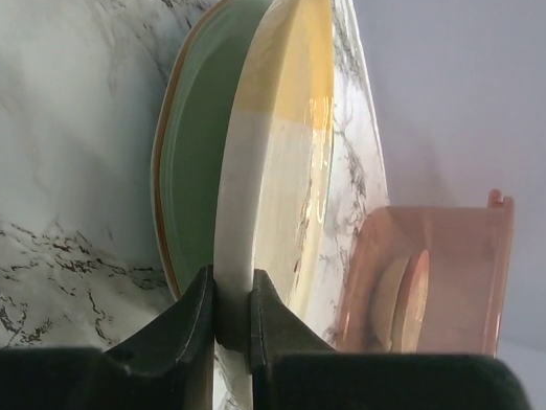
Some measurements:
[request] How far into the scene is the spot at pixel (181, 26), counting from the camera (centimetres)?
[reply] 19.9
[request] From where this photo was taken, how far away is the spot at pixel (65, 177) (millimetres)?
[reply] 151
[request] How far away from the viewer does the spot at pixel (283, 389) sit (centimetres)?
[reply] 3.4
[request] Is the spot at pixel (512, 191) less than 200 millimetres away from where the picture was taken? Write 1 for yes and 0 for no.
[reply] 0
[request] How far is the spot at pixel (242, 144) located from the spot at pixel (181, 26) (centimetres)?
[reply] 11.5
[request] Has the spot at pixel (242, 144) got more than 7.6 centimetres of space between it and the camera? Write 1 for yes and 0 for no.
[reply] 1
